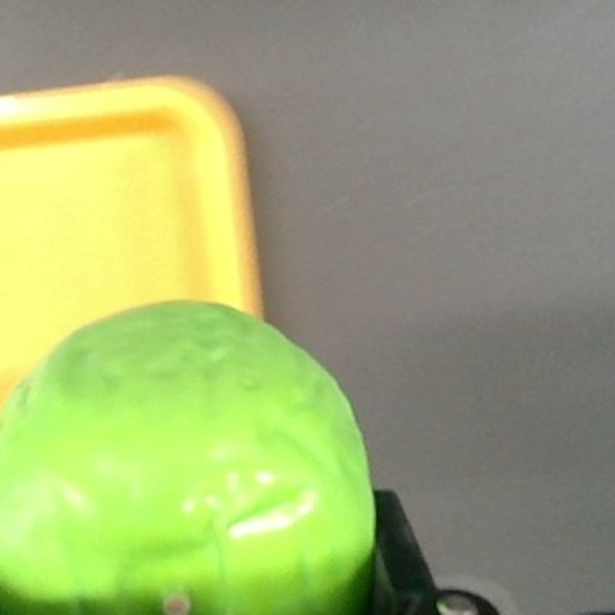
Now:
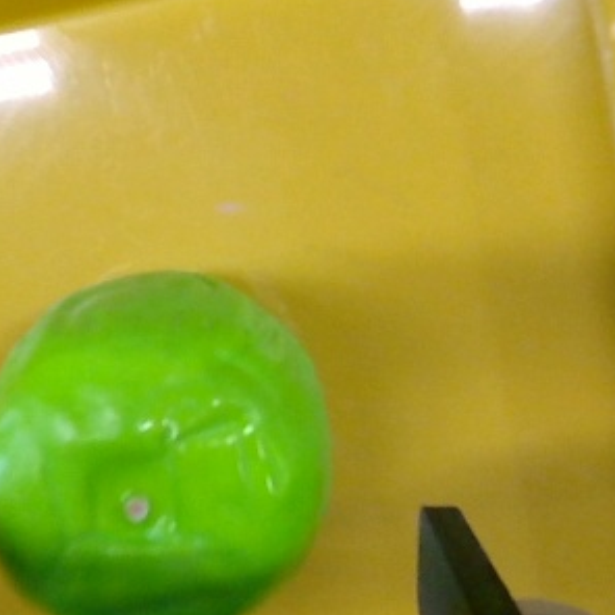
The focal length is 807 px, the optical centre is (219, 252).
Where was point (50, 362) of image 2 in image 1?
moved
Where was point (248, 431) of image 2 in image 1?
moved
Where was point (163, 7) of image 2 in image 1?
out of view
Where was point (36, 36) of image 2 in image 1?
out of view
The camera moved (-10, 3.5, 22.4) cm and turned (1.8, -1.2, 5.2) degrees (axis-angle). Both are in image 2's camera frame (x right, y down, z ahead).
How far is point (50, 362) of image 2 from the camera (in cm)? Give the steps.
Match in image 1: it moved, so can't triangulate
Depth by eye ≈ 14.4 cm
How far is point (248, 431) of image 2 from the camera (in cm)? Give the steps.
Match in image 1: it moved, so can't triangulate
Depth by eye ≈ 14.0 cm
